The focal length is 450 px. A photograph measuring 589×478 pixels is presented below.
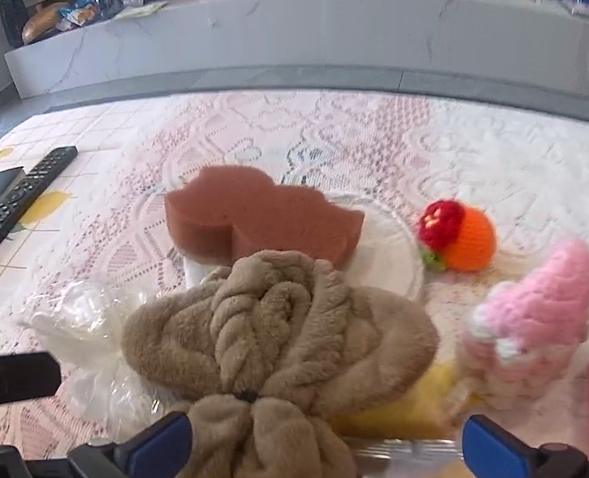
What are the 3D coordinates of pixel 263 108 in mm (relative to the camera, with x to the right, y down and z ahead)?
(-35, -143, 485)

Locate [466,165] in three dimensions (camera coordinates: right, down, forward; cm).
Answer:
(14.2, -6.5, 36.1)

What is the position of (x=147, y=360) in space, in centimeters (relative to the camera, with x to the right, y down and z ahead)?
(-6.2, 4.9, 17.8)

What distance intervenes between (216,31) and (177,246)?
5.368ft

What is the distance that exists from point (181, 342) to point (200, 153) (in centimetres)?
28.0

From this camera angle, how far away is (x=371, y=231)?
0.308 meters

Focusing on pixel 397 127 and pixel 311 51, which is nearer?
pixel 397 127

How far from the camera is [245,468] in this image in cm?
14.7

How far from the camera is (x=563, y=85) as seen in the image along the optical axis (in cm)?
135.1

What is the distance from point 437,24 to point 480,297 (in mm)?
1429

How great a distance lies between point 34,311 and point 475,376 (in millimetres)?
306

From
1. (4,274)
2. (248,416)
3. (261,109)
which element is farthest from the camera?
(261,109)

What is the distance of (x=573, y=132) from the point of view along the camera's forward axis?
39.7cm

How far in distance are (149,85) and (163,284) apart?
5.675 feet

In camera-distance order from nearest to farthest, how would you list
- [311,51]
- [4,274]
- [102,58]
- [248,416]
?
[248,416] < [4,274] < [311,51] < [102,58]

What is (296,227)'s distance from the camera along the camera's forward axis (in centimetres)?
25.7

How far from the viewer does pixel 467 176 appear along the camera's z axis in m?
0.348

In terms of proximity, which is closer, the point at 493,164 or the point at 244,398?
the point at 244,398

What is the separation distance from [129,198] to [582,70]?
154.6 cm

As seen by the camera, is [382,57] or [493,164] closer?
[493,164]

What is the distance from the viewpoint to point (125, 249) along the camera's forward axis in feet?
1.113

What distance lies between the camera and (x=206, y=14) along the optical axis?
5.310ft

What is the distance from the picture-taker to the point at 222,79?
168.3 centimetres
